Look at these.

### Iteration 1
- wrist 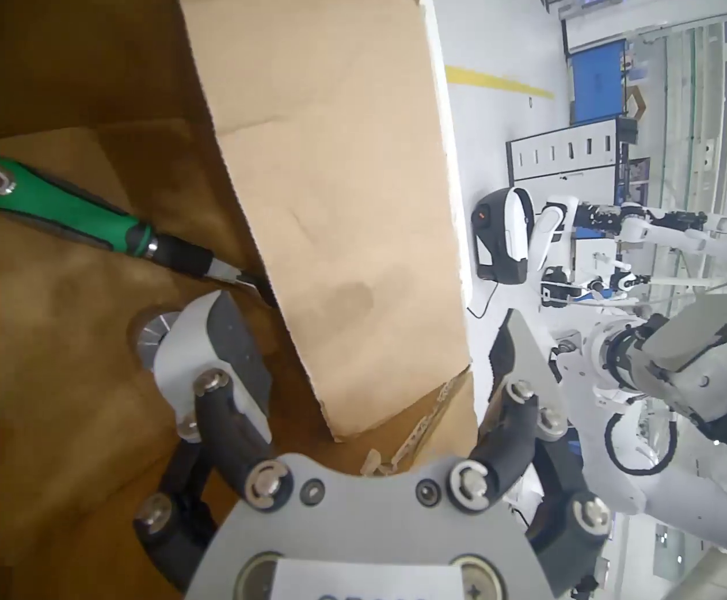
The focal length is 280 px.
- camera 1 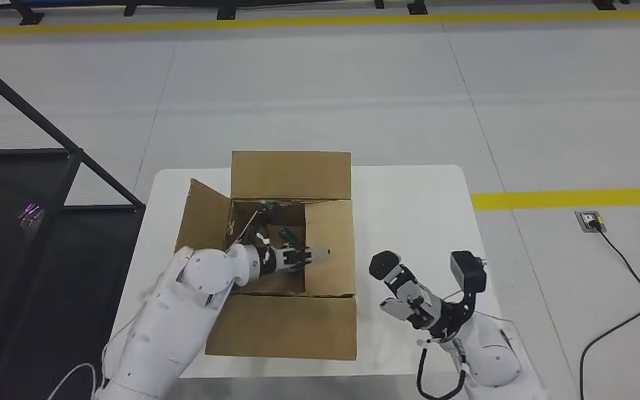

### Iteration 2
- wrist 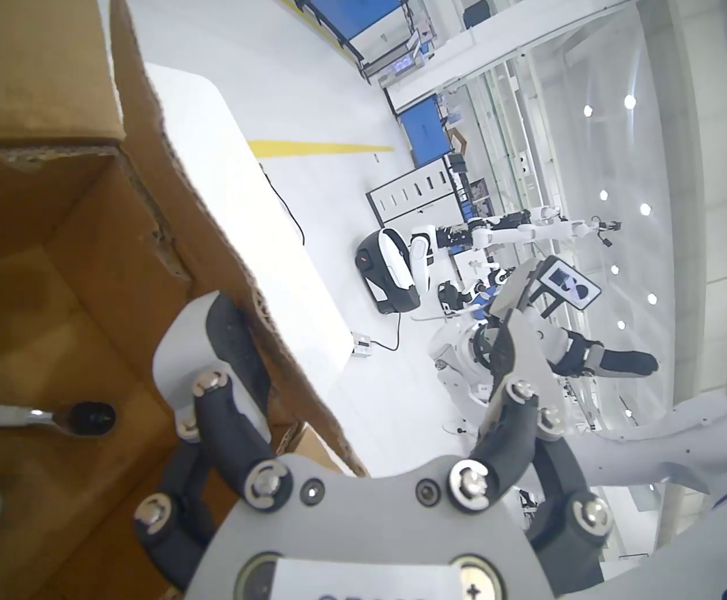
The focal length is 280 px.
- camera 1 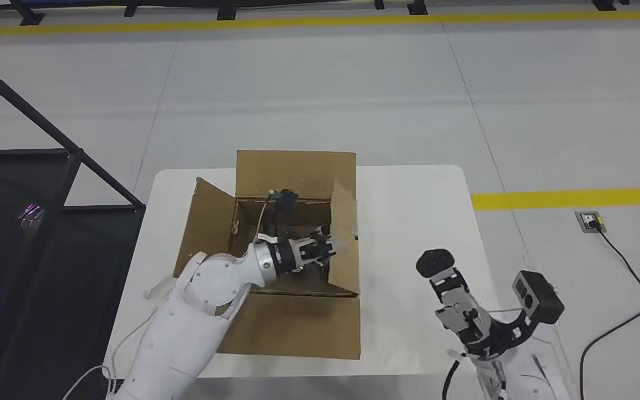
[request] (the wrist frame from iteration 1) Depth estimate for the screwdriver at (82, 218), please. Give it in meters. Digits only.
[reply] 0.144
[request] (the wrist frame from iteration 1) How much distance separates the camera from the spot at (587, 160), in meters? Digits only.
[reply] 2.057
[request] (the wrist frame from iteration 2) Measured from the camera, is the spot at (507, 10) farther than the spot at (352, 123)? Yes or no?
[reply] Yes
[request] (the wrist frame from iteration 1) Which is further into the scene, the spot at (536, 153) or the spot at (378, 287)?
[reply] spot at (536, 153)
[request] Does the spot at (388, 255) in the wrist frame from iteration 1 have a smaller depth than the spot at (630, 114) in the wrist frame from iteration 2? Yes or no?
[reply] Yes
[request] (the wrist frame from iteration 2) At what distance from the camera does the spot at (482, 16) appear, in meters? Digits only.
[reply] 4.277
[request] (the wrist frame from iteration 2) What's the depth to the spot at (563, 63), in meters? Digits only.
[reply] 5.031
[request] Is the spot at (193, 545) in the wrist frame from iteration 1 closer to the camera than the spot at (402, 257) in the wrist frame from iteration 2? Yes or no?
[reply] Yes
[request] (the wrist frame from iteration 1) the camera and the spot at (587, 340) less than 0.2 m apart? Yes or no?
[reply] No
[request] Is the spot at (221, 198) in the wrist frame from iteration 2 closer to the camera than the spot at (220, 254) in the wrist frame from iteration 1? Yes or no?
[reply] No
